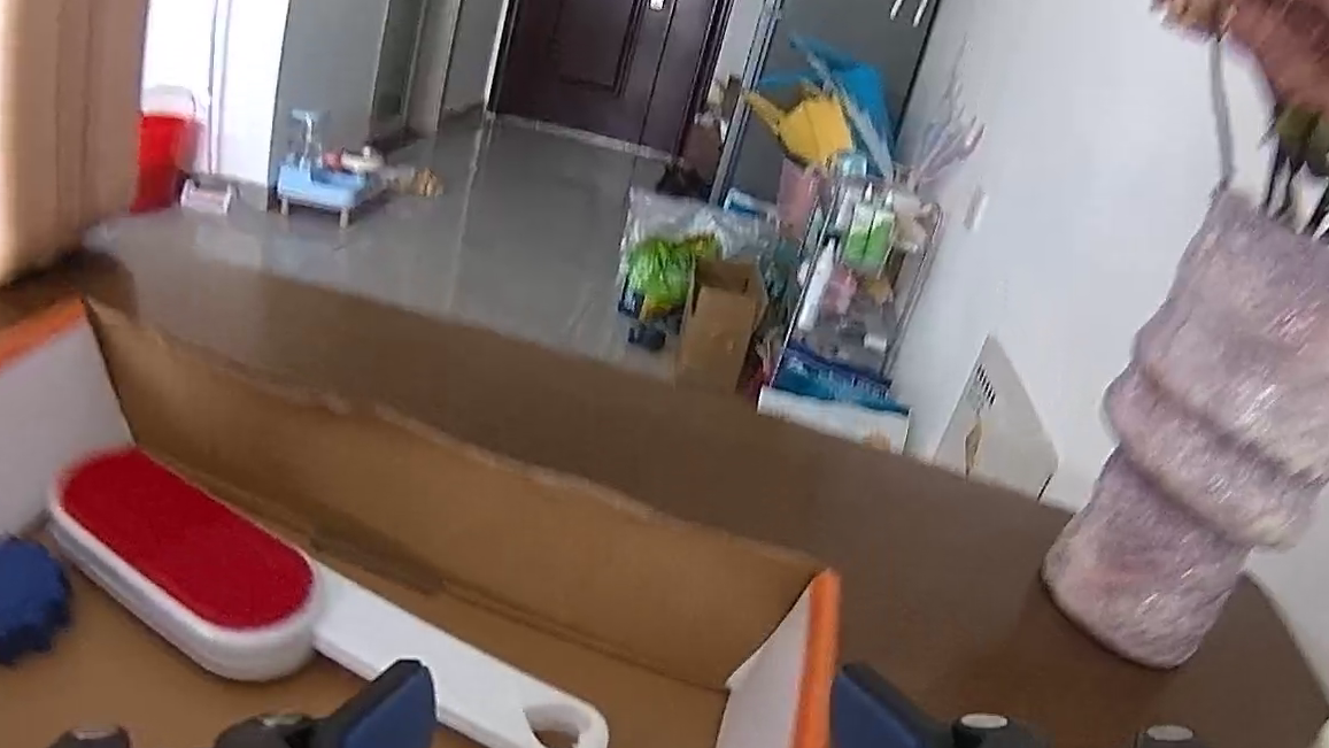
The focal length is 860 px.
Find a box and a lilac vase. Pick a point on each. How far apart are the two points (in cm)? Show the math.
Box: pixel (725, 307), depth ≈ 215.1 cm
Lilac vase: pixel (1242, 395), depth ≈ 31.9 cm
Gap in the image plane ≈ 39.7 cm
Depth gap = 215.1 − 31.9 = 183.2 cm
Total distance = √(gap in the image plane² + depth gap²) = √(39.7² + 183.2²) = 187.5 cm
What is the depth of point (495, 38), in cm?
415.6
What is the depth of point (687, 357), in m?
2.221
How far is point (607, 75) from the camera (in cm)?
422.8
